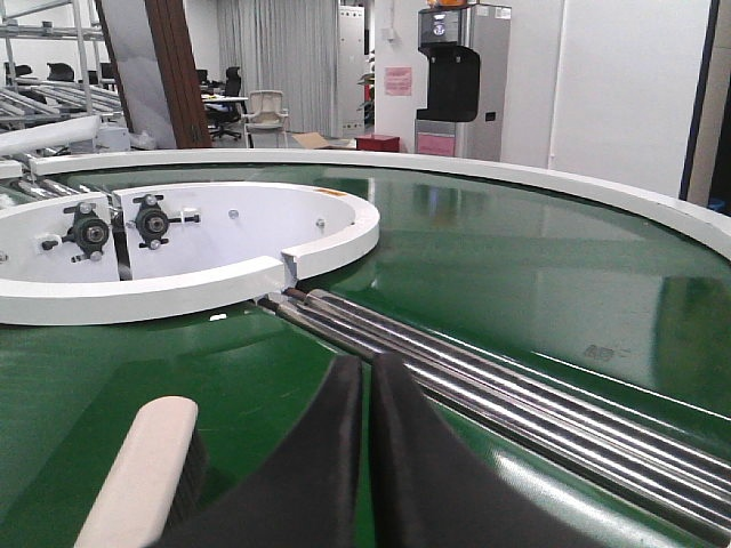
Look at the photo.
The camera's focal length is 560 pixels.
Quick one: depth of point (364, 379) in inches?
About 20.2in.

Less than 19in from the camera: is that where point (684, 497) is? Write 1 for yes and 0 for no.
1

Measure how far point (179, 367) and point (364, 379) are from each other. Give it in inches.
6.6in or so.

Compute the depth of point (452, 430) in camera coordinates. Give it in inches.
3.6in.

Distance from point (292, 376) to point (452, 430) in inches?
About 16.5in apart.

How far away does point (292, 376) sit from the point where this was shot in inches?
The depth is 19.5in.

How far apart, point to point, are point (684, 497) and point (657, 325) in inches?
About 10.5in, straight-line.

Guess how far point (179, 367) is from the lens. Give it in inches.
Maybe 20.1in.

